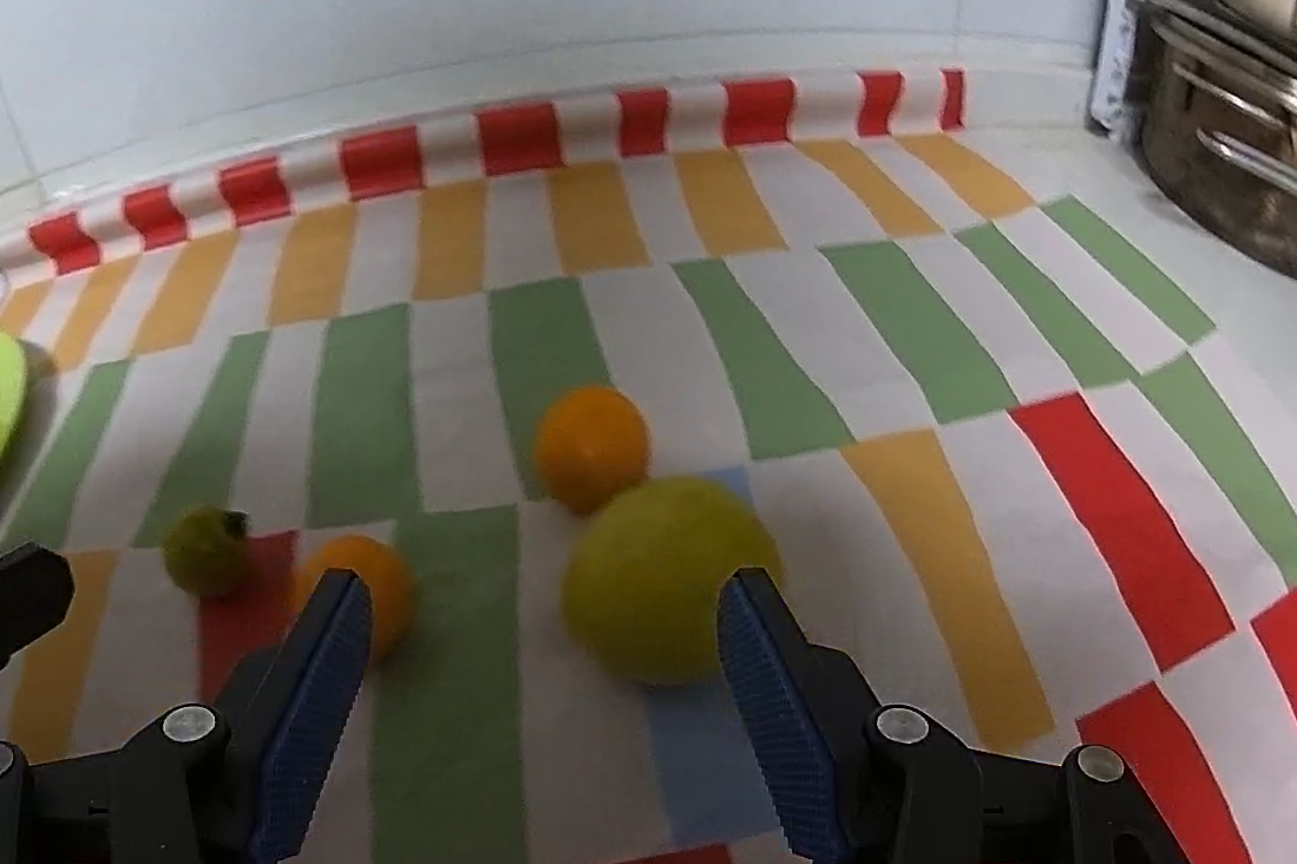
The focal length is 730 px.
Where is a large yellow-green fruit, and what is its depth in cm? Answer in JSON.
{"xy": [648, 567], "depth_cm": 14.9}
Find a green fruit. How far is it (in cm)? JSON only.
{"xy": [202, 551], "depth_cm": 19.1}
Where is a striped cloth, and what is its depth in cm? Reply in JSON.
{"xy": [1021, 482], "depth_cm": 19.8}
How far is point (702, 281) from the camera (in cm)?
29.5
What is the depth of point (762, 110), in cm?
37.6
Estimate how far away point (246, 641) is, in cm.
19.0
